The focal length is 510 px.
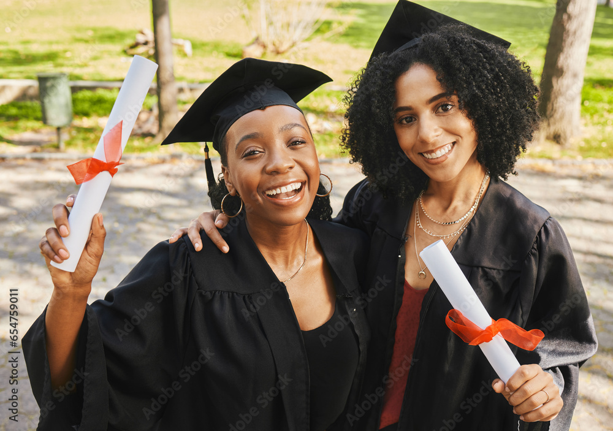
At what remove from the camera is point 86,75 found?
1226cm

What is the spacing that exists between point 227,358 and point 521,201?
1379 mm

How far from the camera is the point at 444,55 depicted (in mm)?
2170

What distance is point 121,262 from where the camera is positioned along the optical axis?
5.67 m

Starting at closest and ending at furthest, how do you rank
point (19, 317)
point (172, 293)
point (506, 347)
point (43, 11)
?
1. point (506, 347)
2. point (172, 293)
3. point (19, 317)
4. point (43, 11)

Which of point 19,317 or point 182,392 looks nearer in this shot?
point 182,392

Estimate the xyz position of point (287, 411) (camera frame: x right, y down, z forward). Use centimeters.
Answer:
(-7, 78, 204)

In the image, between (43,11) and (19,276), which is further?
(43,11)

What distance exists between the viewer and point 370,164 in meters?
2.65

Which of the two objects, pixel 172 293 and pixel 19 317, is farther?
pixel 19 317

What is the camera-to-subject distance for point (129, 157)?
833cm

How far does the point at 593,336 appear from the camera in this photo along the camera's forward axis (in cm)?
212

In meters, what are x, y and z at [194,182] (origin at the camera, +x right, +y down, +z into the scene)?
(-1.71, -0.50, 7.74)

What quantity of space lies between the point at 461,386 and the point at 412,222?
75 cm

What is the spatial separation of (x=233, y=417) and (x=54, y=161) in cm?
742

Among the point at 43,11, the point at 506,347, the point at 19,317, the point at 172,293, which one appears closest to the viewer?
the point at 506,347

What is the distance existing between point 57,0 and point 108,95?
11.7m

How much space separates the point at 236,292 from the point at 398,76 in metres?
1.17

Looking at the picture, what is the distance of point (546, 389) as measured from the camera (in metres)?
1.75

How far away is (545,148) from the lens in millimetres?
8898

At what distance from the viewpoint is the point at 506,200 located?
7.16 feet

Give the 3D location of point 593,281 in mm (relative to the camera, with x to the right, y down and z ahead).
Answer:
(3038, 694, 5398)

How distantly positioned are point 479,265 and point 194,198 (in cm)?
568
